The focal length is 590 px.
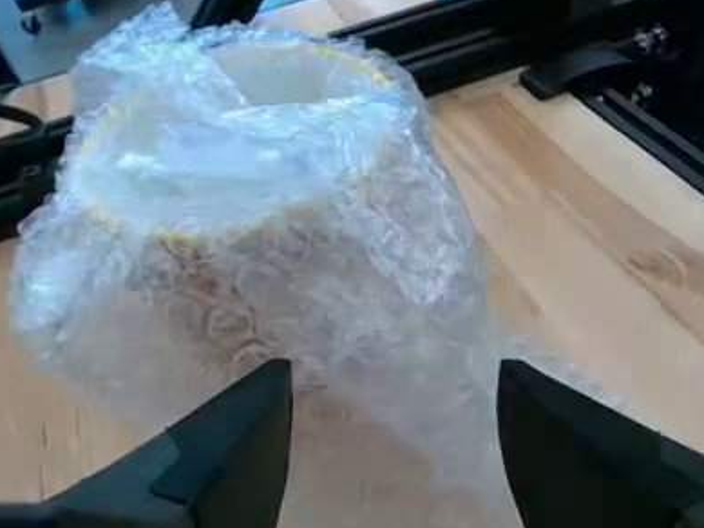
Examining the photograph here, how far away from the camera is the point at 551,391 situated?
0.089 m

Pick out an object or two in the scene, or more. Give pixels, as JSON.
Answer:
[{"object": "mug", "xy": [236, 212]}]

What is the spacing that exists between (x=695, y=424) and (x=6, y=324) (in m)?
0.284

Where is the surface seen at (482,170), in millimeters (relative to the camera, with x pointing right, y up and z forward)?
(66, 47, 299)

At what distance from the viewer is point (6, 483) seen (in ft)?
0.696

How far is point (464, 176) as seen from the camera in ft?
0.979

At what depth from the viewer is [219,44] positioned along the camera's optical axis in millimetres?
176

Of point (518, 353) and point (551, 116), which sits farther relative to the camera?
point (551, 116)

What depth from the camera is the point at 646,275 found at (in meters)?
0.236

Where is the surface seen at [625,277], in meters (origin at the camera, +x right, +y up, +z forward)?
(0.111, -0.006, 0.238)

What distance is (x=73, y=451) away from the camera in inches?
8.59

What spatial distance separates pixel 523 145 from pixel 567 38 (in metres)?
0.089

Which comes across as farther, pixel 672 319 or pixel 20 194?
pixel 20 194

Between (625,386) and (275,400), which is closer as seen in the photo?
(275,400)

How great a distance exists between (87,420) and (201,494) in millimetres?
194

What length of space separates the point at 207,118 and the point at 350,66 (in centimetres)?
4.3

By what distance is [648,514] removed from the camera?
0.061m

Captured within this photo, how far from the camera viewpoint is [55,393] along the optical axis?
236 millimetres
